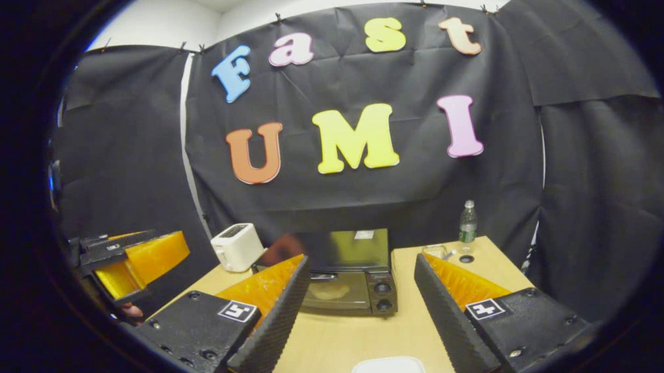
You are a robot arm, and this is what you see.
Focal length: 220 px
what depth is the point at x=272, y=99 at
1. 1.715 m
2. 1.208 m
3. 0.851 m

3. 0.851 m

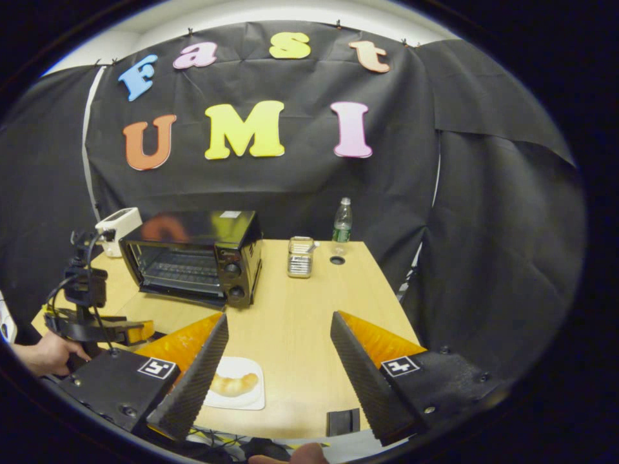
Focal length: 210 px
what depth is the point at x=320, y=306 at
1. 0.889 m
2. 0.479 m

2. 0.479 m

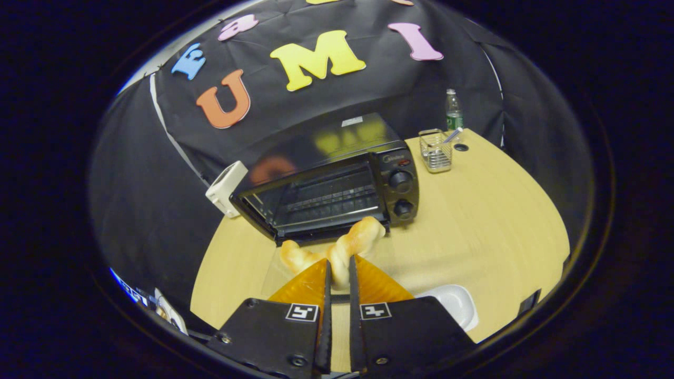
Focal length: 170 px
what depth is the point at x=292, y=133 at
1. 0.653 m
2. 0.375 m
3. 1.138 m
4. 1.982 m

1. 0.653 m

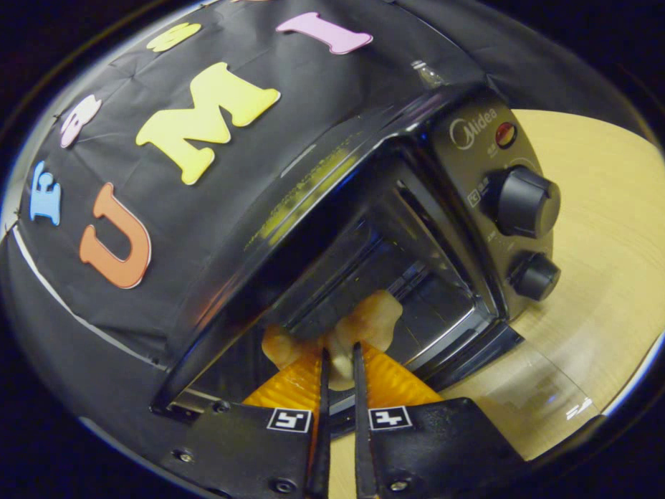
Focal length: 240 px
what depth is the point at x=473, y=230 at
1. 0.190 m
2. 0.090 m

2. 0.090 m

